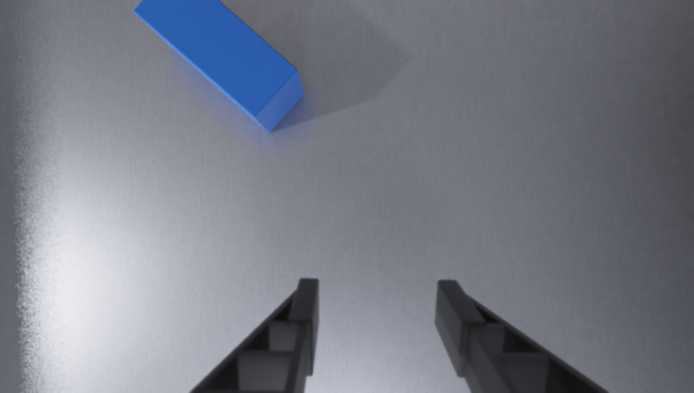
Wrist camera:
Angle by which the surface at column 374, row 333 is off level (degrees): 0
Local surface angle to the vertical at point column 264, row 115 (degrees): 0
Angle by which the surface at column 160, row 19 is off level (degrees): 0
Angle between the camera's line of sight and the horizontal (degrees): 88
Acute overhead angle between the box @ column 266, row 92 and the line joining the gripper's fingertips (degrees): 40
